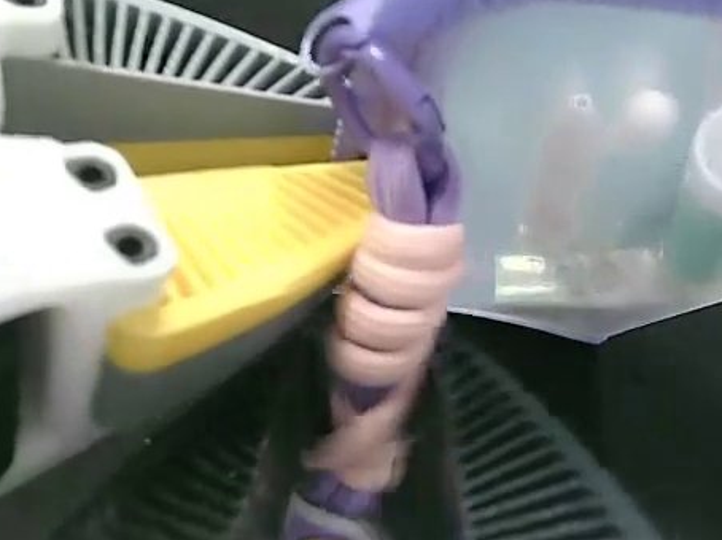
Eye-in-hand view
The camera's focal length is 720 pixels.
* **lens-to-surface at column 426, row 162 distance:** 4.0 inches
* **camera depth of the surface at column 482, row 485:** 3.7 inches
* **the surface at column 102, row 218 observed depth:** 3.2 inches
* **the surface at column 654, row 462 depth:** 10.4 inches
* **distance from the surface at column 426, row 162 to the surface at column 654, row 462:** 8.2 inches
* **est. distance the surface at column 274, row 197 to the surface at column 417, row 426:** 1.7 inches
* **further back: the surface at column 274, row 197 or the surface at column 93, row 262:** the surface at column 274, row 197
